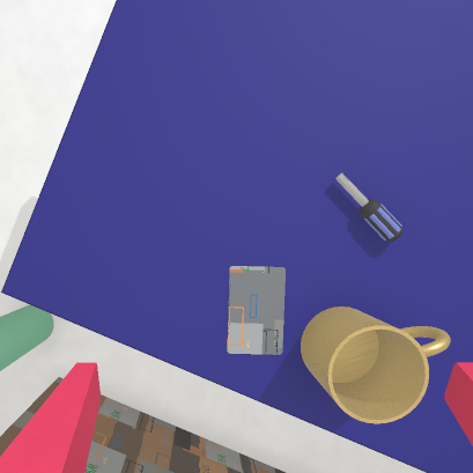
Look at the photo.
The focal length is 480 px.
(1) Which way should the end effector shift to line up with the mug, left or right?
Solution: right
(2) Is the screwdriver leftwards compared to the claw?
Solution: no
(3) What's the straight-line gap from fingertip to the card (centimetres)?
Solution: about 31.9 cm
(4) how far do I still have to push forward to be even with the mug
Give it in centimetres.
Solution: about 25.5 cm
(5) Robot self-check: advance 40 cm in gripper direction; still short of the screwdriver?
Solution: no
